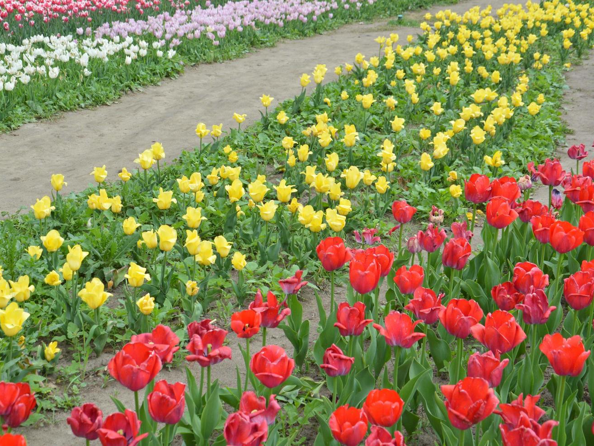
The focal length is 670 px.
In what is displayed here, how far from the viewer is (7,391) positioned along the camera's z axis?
1.75 m

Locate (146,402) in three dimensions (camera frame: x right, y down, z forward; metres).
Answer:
(-0.53, 0.63, 2.35)

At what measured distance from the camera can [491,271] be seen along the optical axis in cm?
337

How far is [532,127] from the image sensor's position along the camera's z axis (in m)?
7.06

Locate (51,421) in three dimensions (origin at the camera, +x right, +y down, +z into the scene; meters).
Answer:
(-1.00, 0.81, 2.70)

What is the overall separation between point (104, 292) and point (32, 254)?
854mm

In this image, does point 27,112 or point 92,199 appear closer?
point 92,199

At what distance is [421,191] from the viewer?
5429mm

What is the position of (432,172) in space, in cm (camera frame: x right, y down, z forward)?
(116, -43, 570)

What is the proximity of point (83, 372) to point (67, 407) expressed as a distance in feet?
0.74

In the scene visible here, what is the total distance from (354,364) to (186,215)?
1296 mm

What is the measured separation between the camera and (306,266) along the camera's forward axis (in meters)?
4.16

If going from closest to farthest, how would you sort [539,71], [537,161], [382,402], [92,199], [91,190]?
[382,402] < [92,199] < [91,190] < [537,161] < [539,71]

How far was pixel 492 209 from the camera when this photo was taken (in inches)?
118

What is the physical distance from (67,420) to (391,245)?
321 cm

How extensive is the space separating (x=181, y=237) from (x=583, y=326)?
2.53 metres

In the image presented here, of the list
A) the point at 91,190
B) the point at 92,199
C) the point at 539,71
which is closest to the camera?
the point at 92,199

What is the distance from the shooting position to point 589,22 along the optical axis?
1186cm

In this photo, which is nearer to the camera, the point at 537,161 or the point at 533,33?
the point at 537,161

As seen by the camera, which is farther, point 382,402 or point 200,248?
point 200,248

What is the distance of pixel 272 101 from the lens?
818 centimetres

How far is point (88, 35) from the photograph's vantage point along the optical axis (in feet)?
34.2

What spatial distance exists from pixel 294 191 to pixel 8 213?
2148mm
